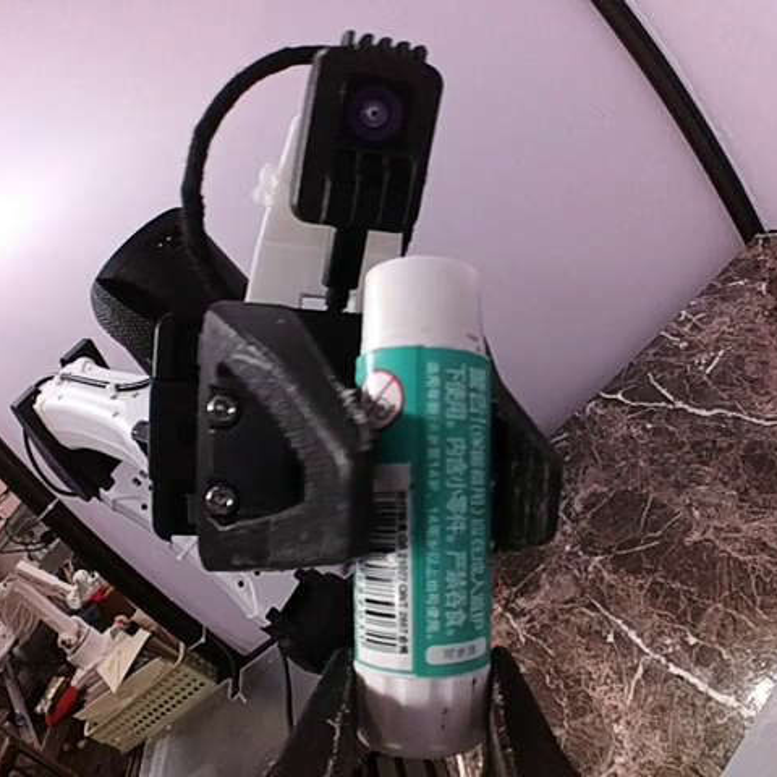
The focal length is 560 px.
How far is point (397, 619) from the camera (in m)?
0.081
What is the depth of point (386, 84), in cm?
13.3
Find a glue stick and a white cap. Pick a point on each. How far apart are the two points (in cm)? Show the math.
Glue stick: pixel (424, 368), depth ≈ 8.6 cm
White cap: pixel (421, 298), depth ≈ 8.9 cm
Offset in the image plane ≈ 1.1 cm
Depth offset = 8.9 - 8.6 = 0.3 cm
Straight-line distance = √(offset in the image plane² + depth offset²) = √(1.1² + 0.3²) = 1.1 cm
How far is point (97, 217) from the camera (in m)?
0.558
